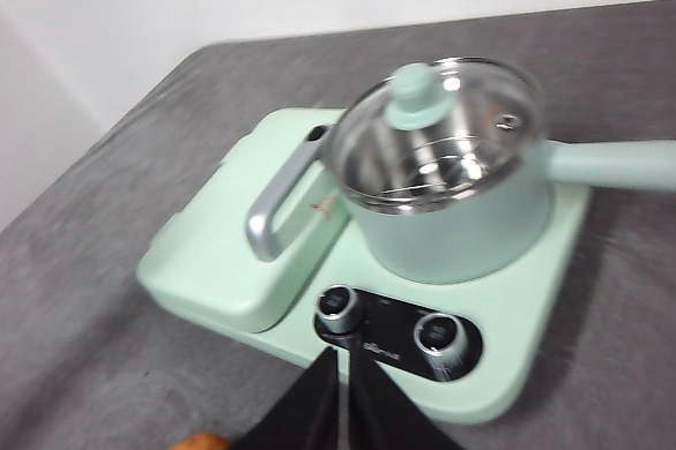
Q1. sideways move needed to align with the steamer at <453, 223>?
A1. Right: 7.2 centimeters

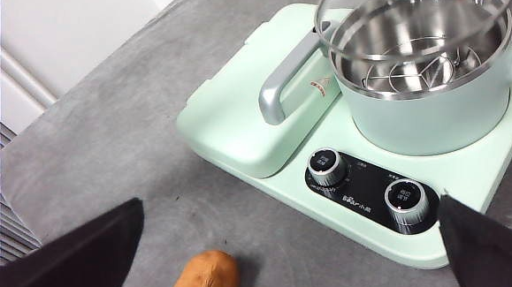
Q2. sideways move needed to align with the open steamer at <424, 102>?
A2. Right: 10.6 centimeters

